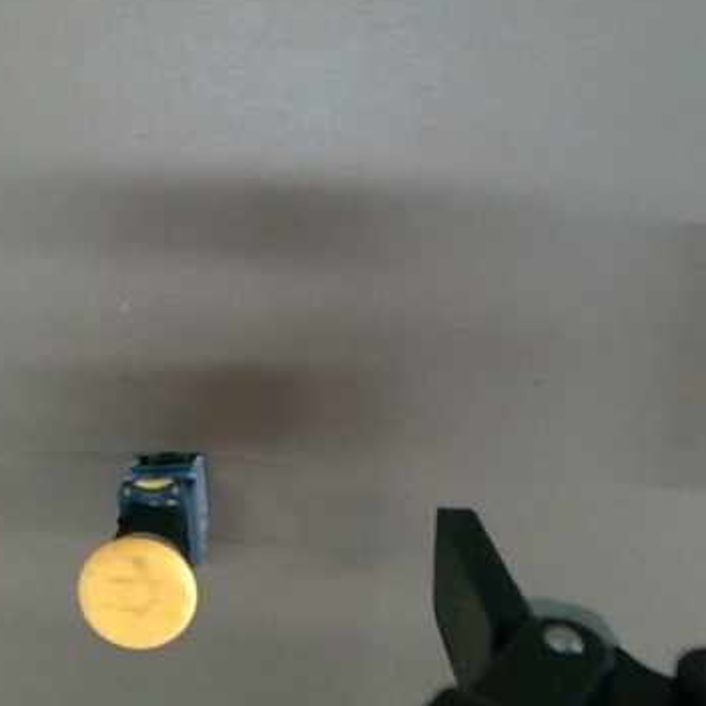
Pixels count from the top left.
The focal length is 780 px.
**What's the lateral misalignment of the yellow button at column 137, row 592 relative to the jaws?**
Left by 30 mm.

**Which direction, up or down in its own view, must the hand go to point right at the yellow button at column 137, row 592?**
Down.

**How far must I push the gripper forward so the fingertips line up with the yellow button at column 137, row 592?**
Around 81 mm.

